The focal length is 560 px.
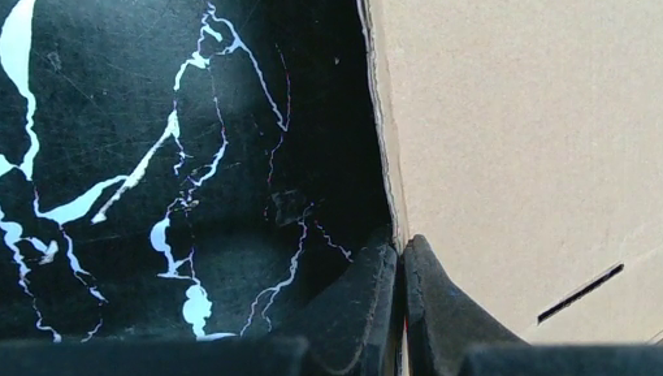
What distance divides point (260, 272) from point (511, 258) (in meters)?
0.105

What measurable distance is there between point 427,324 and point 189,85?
0.346 ft

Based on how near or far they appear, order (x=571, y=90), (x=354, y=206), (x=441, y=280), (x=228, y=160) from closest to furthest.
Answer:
(x=441, y=280) → (x=228, y=160) → (x=354, y=206) → (x=571, y=90)

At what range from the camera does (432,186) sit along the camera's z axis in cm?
19.8

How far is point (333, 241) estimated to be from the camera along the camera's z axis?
0.638 feet

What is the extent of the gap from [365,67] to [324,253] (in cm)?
6.4

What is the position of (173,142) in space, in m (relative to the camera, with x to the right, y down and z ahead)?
(-0.043, -0.013, 0.164)

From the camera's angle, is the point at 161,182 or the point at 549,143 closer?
the point at 161,182

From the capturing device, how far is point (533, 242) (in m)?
0.230

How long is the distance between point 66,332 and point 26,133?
0.057 m

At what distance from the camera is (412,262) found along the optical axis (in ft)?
0.383

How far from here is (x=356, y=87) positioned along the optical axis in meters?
0.182

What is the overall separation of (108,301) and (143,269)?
13 mm

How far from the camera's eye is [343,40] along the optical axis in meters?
0.176

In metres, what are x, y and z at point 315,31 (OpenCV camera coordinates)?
(-0.004, -0.047, 0.172)

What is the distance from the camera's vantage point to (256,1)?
162 mm

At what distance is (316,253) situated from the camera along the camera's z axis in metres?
0.193

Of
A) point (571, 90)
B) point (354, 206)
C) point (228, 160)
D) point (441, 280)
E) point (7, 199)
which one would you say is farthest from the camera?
point (571, 90)

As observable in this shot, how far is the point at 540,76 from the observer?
0.206m

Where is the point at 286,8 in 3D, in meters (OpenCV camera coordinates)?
(-0.013, -0.052, 0.166)

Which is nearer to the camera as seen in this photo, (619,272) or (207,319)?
(207,319)

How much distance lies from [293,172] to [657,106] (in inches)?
6.91

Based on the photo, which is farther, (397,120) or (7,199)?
(397,120)
